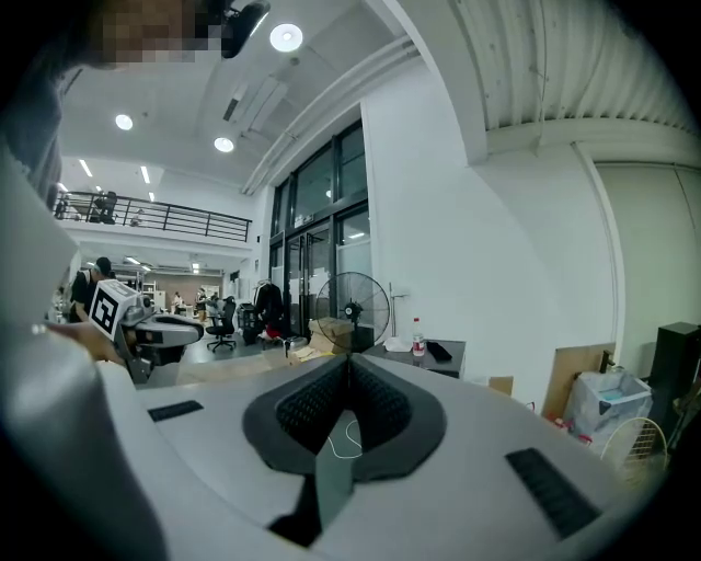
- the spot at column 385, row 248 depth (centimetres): 173
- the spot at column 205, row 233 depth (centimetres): 413
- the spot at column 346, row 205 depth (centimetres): 245
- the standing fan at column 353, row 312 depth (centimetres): 162
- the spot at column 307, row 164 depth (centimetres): 365
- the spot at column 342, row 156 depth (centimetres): 287
